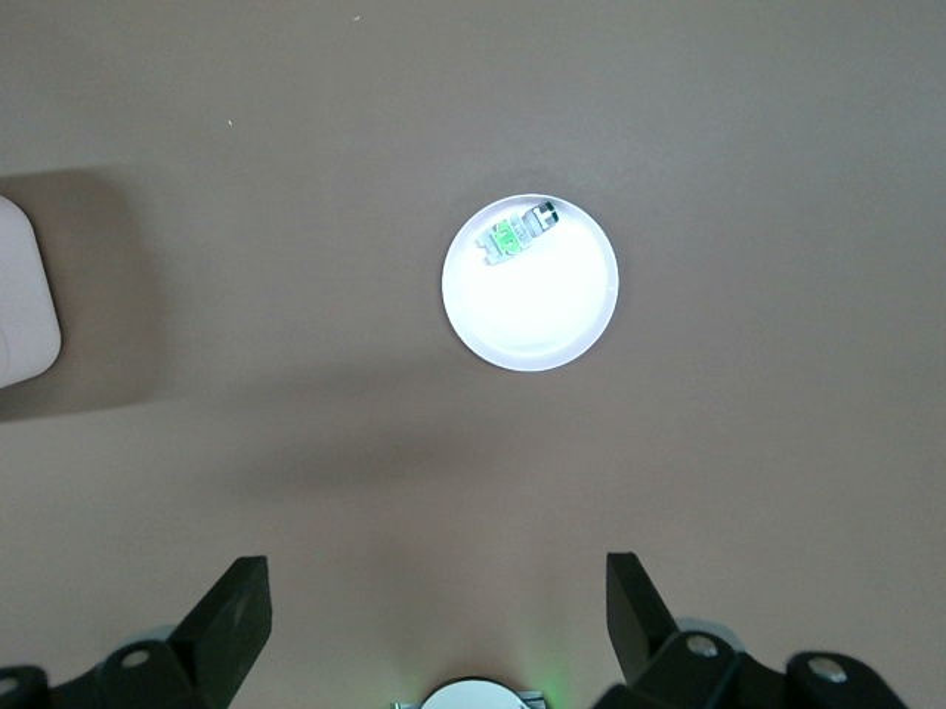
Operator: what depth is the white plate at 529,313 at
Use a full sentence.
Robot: The white plate at 529,313 has a depth from the camera of 61.9 cm.
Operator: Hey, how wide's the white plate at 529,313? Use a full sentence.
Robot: The estimated width of the white plate at 529,313 is 18.5 cm.
